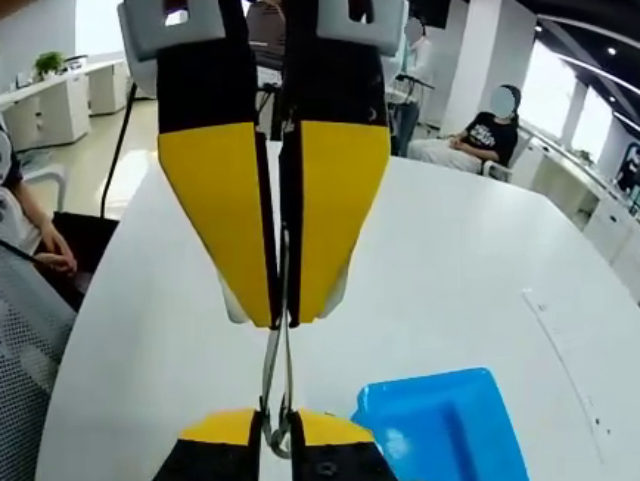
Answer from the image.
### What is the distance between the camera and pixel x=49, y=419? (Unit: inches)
5.5 inches

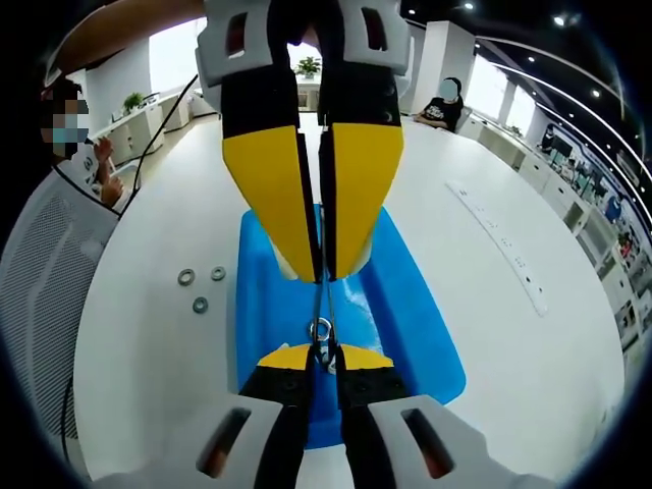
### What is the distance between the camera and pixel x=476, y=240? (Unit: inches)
9.9 inches

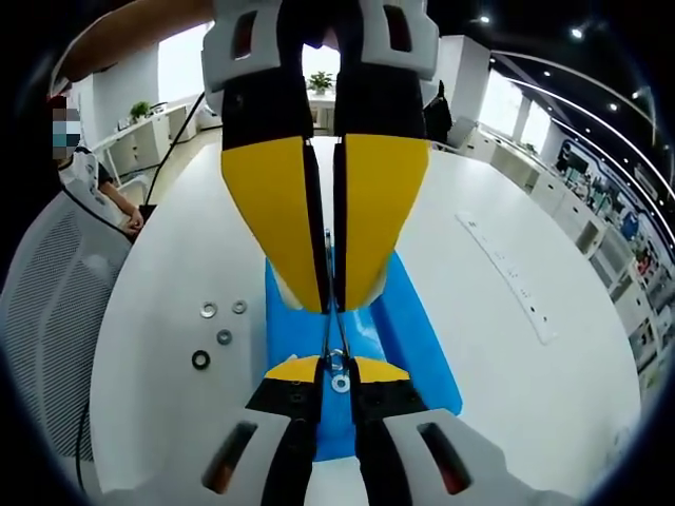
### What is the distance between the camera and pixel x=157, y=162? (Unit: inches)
84.9 inches

